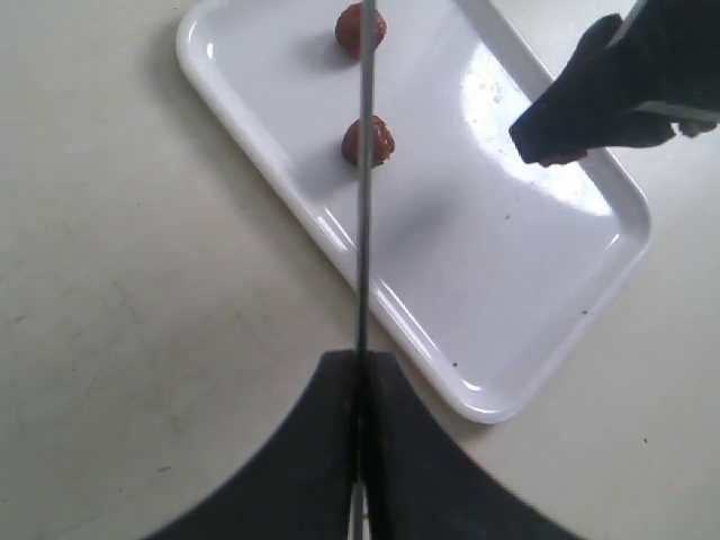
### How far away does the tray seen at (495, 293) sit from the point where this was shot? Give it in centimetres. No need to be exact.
The range from the camera to the tray seen at (495, 293) is 31 cm.

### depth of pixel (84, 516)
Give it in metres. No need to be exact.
The estimated depth of pixel (84, 516) from the camera is 0.22 m.

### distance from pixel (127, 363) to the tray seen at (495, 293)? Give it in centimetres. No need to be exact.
The straight-line distance between pixel (127, 363) and the tray seen at (495, 293) is 19 cm.

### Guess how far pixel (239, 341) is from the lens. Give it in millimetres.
Measured from the camera, pixel (239, 341) is 252 mm away.

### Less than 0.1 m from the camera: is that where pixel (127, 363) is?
nope

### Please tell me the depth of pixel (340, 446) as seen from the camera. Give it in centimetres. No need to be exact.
Pixel (340, 446) appears at a camera distance of 8 cm.

